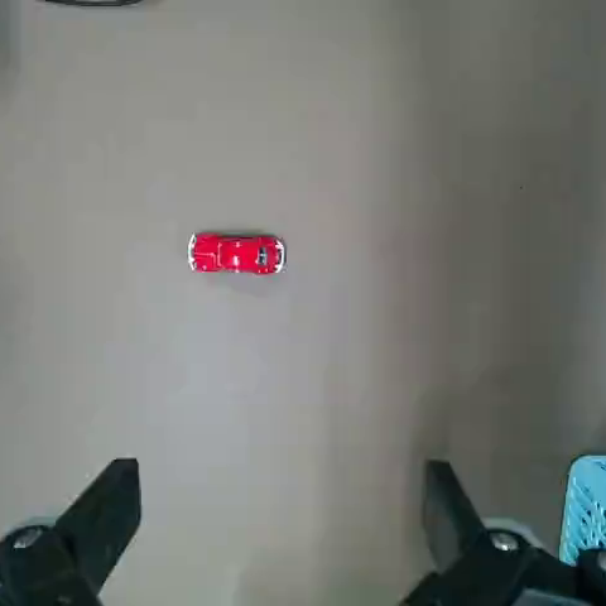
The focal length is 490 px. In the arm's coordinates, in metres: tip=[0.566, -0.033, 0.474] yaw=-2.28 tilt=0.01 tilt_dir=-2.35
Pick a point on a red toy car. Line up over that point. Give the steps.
Red toy car: pixel (259, 255)
Going straight down, the gripper lands at: (305, 302)
Error right in the picture: about -0.054 m
Error up in the picture: about 0.060 m
Picture right, in the arm's axes = (cos(yaw), sin(yaw)) = (cos(-2.28), sin(-2.28)) = (-0.651, -0.759)
Picture up, in the arm's axes = (-sin(yaw), cos(yaw)) = (0.759, -0.651)
Move = error right * picture right + error up * picture up = -0.054 * (-0.651, -0.759) + 0.060 * (0.759, -0.651) = (0.081, 0.002) m
New position = tip + move = (0.566, -0.033) + (0.081, 0.002) = (0.647, -0.031) m
Length of the move = sqrt(0.081^2 + 0.002^2) = 0.081 m
Lined up to begin with (within 0.02 m)? 0.081 >= 0.02, so no
